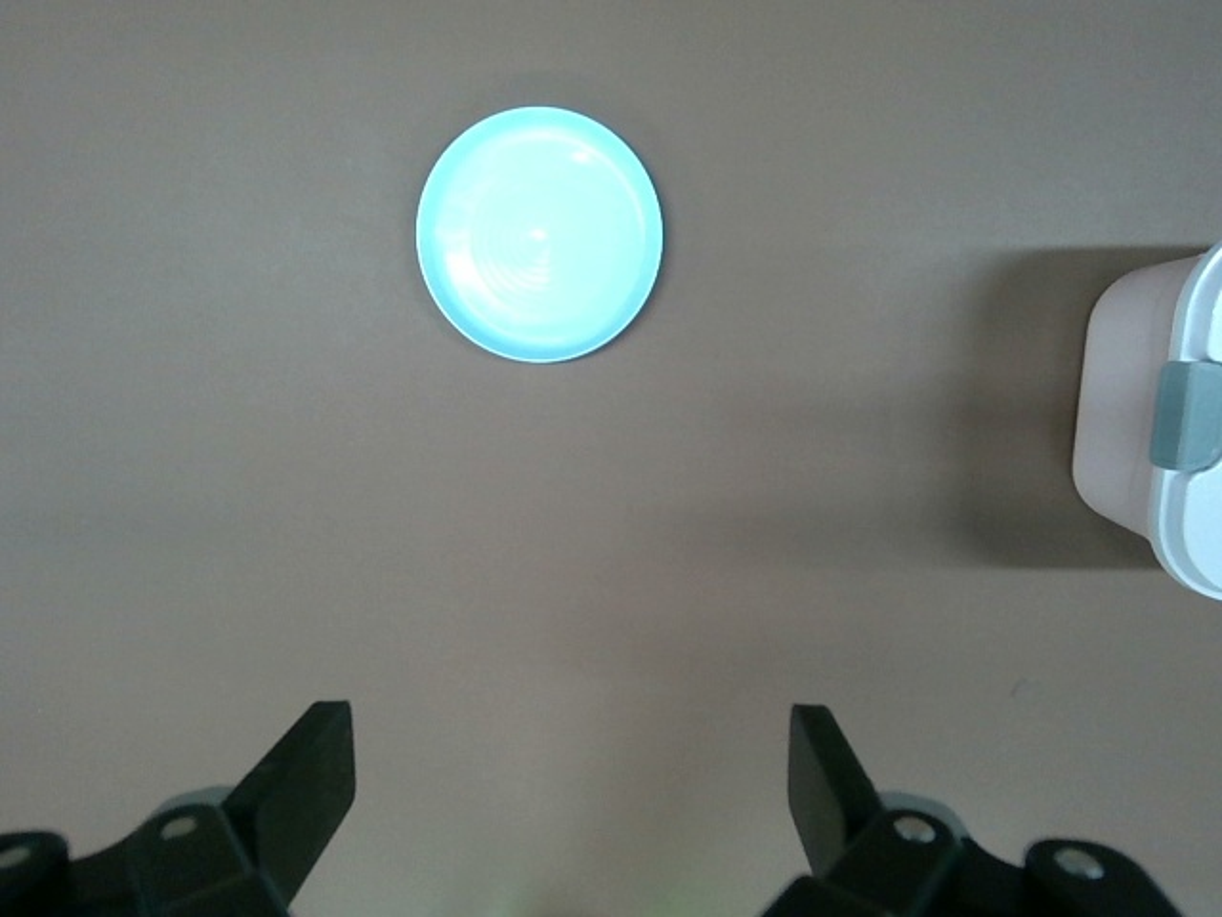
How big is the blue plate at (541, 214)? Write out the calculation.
True span ≈ 18.6 cm
Edges: (539, 107), (539, 362)
Apparent span = 362 − 107 = 255 px
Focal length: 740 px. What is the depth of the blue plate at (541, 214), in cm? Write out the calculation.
Distance from the camera = focal length × true span ÷ apparent span = 740 × 18.6 ÷ 255 = 54.0 cm
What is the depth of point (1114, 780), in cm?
65.0
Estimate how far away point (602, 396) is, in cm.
59.4
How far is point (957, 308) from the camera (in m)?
0.578
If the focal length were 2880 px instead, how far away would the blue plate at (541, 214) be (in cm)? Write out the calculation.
Distance from the camera = focal length × true span ÷ apparent span = 2880 × 18.6 ÷ 255 = 210.1 cm
